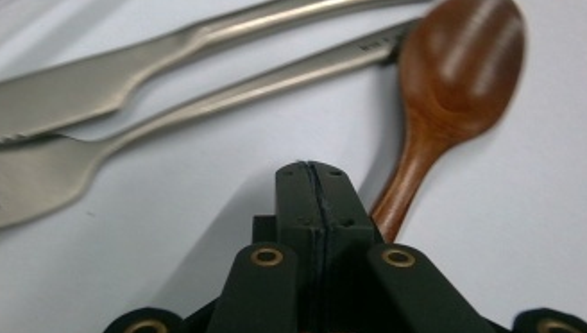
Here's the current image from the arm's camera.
camera distance difference the spot at pixel (247, 108) vs the spot at pixel (70, 251) ... 1.1 inches
the fork @ (74, 158) distance to camera ... 4.2 inches
nearer to lens (the spot at pixel (527, 77) / the spot at pixel (195, 285)) ... the spot at pixel (195, 285)
closer to camera (the spot at pixel (500, 226) vs the spot at pixel (367, 6)) ... the spot at pixel (500, 226)
